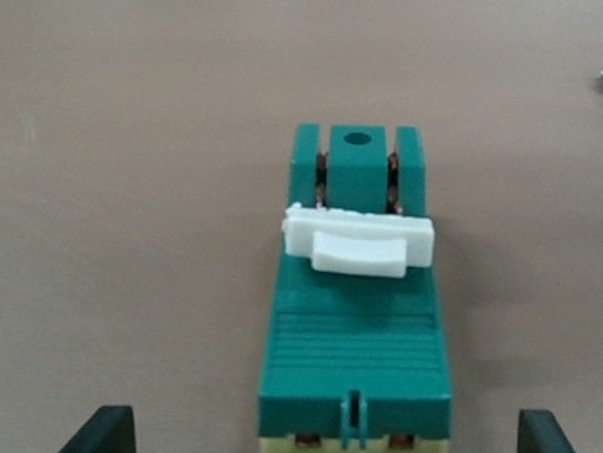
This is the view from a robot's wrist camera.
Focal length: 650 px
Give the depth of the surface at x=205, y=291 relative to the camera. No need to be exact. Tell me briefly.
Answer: The surface at x=205, y=291 sits 218 millimeters from the camera.
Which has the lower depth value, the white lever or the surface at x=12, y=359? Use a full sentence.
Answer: Looking at the white lever and the surface at x=12, y=359, what sits nearer the lens is the white lever.
